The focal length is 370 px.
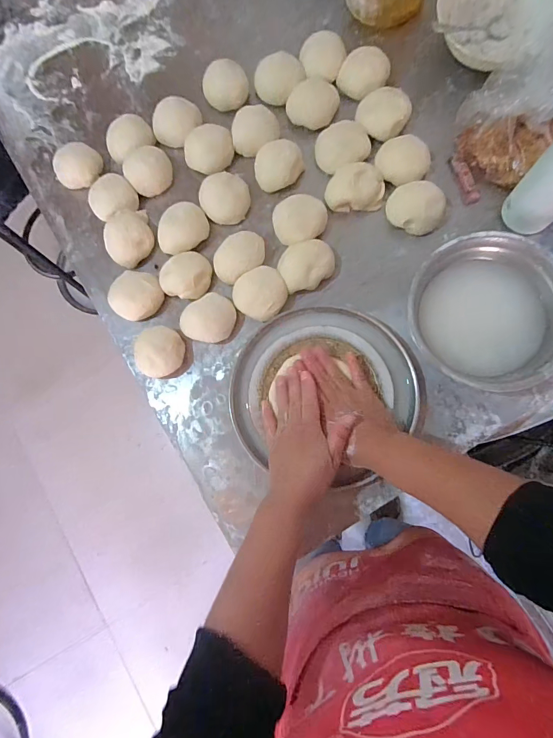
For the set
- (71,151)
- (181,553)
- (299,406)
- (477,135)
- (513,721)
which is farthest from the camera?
(181,553)

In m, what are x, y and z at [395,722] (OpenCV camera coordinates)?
(0.071, 0.210, 0.210)

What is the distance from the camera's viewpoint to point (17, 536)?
1357 mm

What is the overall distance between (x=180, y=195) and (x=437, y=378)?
46.6 cm

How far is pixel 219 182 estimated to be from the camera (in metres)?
0.54

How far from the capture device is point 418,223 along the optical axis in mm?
511

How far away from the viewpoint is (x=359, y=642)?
12.74 inches

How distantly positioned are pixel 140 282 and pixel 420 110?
1.588 feet

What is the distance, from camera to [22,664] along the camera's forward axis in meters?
1.20

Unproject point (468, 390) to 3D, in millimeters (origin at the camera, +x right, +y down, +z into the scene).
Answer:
(253, 29, 480)

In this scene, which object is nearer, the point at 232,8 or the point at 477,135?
the point at 477,135

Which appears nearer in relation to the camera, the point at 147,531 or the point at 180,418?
the point at 180,418

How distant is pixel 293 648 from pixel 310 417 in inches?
12.17

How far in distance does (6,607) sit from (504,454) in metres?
1.66

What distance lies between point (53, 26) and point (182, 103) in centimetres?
33.5

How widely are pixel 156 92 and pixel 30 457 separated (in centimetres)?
137.1

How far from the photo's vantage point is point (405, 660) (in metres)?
0.26

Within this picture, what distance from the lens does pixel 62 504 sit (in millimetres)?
1361

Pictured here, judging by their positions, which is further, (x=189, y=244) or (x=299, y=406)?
(x=189, y=244)

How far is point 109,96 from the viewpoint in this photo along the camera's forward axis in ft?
2.03

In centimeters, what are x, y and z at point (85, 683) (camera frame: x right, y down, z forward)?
(-62.5, 102.8, 115.9)

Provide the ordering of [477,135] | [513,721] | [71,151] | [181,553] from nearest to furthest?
[513,721]
[477,135]
[71,151]
[181,553]

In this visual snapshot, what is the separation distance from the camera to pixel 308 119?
56.5cm
